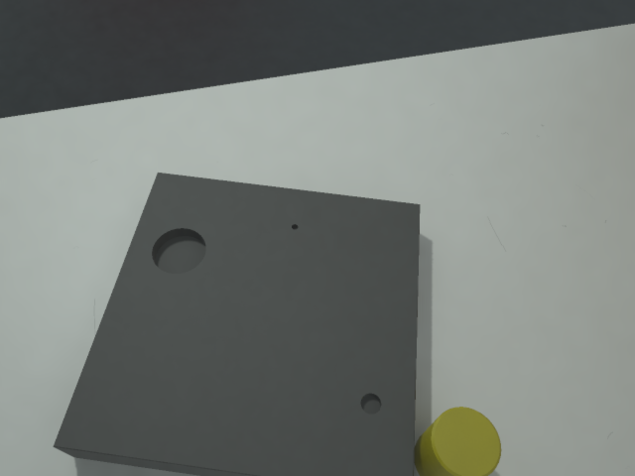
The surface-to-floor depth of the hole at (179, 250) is 1.0 centimetres.
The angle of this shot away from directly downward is 33°.
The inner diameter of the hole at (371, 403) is 1.1 centimetres.
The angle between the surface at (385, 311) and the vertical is 90°.
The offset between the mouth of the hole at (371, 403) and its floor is 0.5 centimetres.
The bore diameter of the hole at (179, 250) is 3.4 centimetres.
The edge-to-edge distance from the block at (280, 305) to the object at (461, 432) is 0.5 centimetres.
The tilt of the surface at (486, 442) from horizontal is 0°.
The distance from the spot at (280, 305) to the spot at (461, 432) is 12.3 centimetres.
